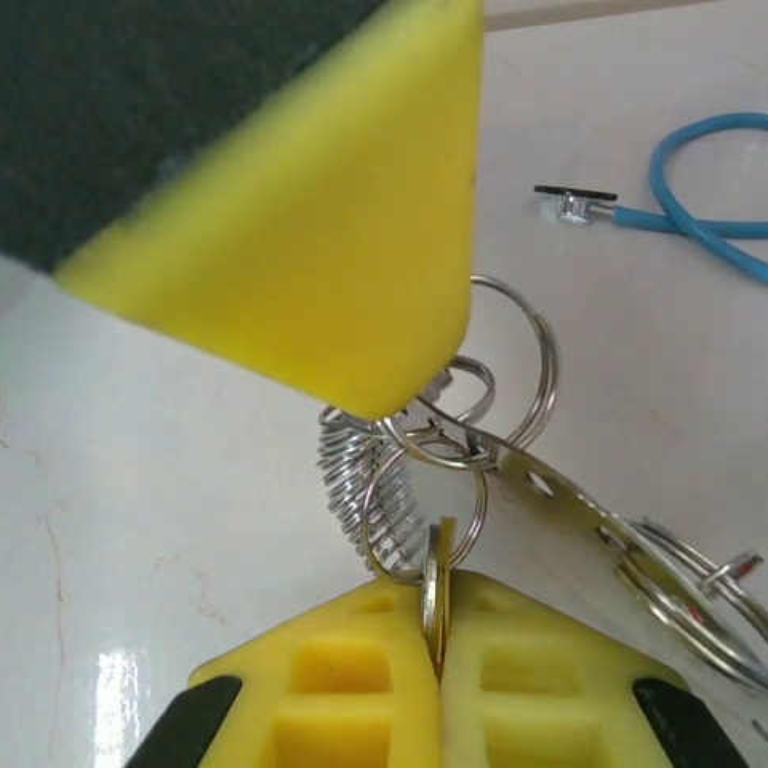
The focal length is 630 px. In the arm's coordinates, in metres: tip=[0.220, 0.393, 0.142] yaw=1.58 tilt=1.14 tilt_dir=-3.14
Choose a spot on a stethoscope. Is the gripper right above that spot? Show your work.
Stethoscope: at (580, 204)
Going straight down, the gripper lands at: (432, 750)
Offset right in the image ≈ 0.079 m
Offset up in the image ≈ 0.259 m
Image right, in the arm's axes = (cos(yaw), sin(yaw)) = (cos(1.58), sin(1.58)) = (-0.009, 1.000)
Image up, in the arm's axes = (-sin(yaw), cos(yaw)) = (-1.000, -0.009)
Move = offset right · image right + offset up · image up = 0.079 · (-0.009, 1.000) + 0.259 · (-1.000, -0.009) = (-0.260, 0.077) m
New position = tip + move = (0.220, 0.393) + (-0.260, 0.077) = (-0.040, 0.470) m
Length of the move = √((-0.260)² + 0.077²) = 0.271 m
Lined up (within 0.02 m)? 0.271 ≥ 0.02, so no
